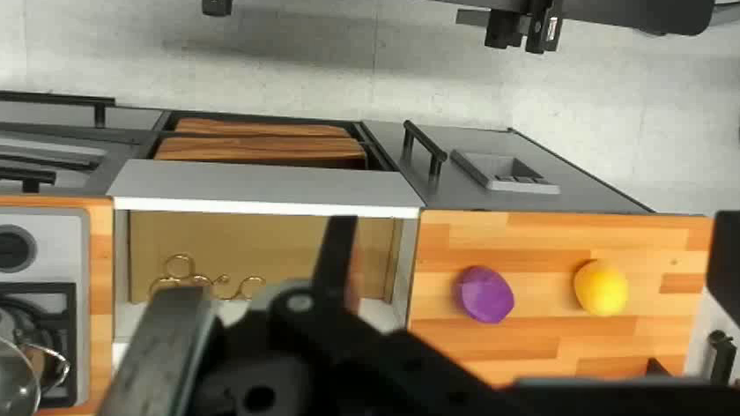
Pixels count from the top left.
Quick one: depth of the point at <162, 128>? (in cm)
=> 107.7
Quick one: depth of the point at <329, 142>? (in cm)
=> 111.2
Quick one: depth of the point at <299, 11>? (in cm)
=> 120.6
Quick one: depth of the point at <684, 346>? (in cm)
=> 83.5
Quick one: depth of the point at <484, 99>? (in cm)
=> 131.6
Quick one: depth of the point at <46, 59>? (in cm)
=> 115.3
